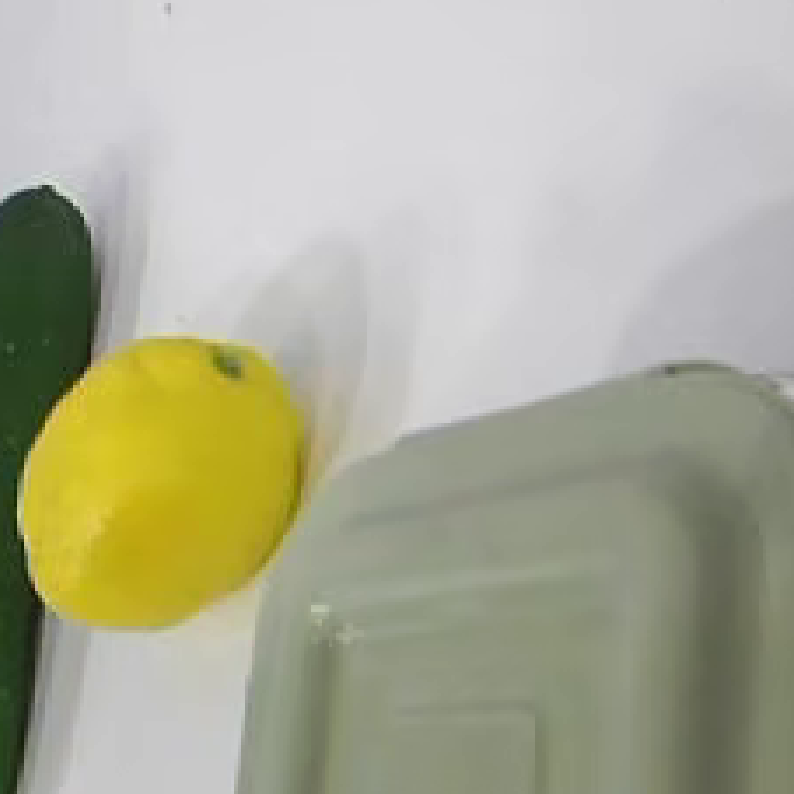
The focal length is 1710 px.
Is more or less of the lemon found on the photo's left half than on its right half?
More.

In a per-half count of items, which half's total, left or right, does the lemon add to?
Left.

